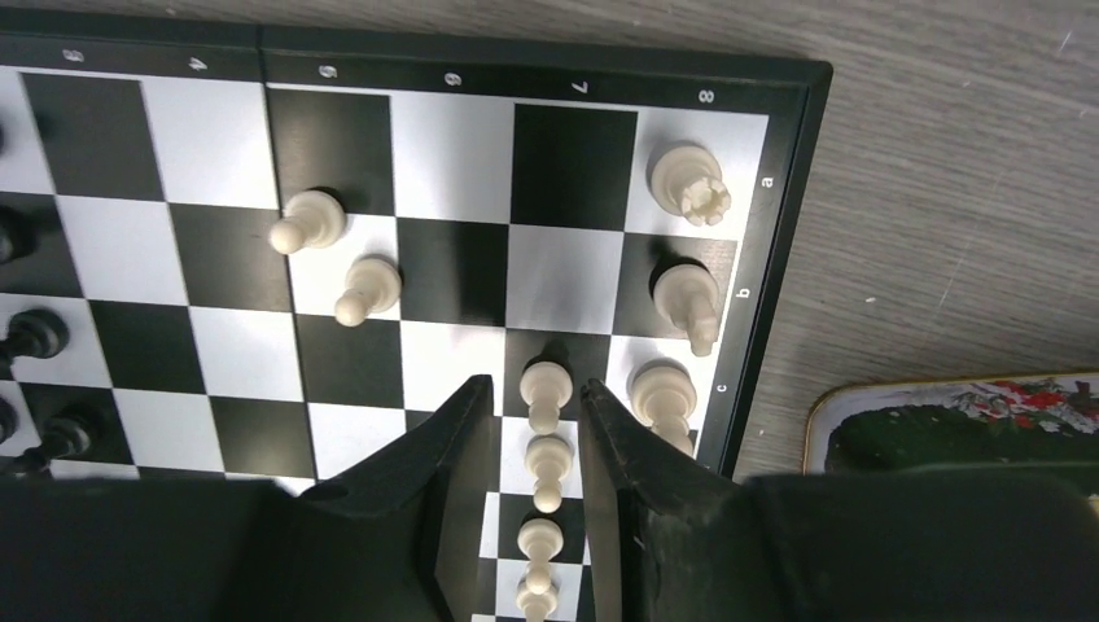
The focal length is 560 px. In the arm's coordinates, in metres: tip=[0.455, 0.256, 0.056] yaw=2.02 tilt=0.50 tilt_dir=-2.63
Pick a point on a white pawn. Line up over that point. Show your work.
White pawn: at (372, 294)
Where the gripper would land: (534, 350)
Error right in the image ≈ -0.044 m
Error up in the image ≈ 0.022 m
Image right, in the arm's axes = (cos(yaw), sin(yaw)) = (cos(2.02), sin(2.02)) = (-0.434, 0.901)
Image up, in the arm's axes = (-sin(yaw), cos(yaw)) = (-0.901, -0.434)
Move = error right × image right + error up × image up = -0.044 × (-0.434, 0.901) + 0.022 × (-0.901, -0.434) = (-0.001, -0.049) m
New position = tip + move = (0.455, 0.256) + (-0.001, -0.049) = (0.454, 0.207) m
Distance to move = √((-0.001)² + (-0.049)²) = 0.049 m
Lined up before the move (within 0.02 m)? 0.049 ≥ 0.02, so no
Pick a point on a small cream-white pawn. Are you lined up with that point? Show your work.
Small cream-white pawn: at (310, 226)
Where the gripper would land: (534, 350)
Error right in the image ≈ -0.057 m
Error up in the image ≈ 0.041 m
Image right, in the arm's axes = (cos(yaw), sin(yaw)) = (cos(2.02), sin(2.02)) = (-0.434, 0.901)
Image up, in the arm's axes = (-sin(yaw), cos(yaw)) = (-0.901, -0.434)
Move = error right × image right + error up × image up = -0.057 × (-0.434, 0.901) + 0.041 × (-0.901, -0.434) = (-0.012, -0.069) m
New position = tip + move = (0.455, 0.256) + (-0.012, -0.069) = (0.443, 0.187) m
Distance to move = √((-0.012)² + (-0.069)²) = 0.070 m
Lined up (within 0.02 m)? 0.070 ≥ 0.02, so no
